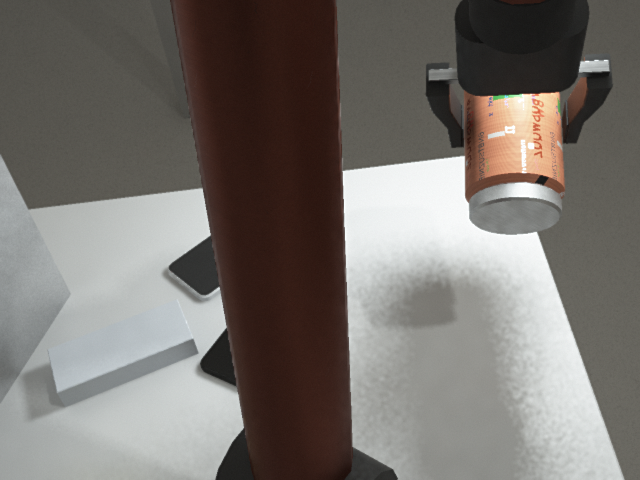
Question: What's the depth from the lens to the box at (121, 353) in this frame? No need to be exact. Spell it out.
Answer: Twenty-nine inches.

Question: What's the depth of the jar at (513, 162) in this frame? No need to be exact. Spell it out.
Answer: Twenty-three inches.

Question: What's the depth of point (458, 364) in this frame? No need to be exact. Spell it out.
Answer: Twenty-eight inches.

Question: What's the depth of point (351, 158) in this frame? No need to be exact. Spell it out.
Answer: Eighty-five inches.

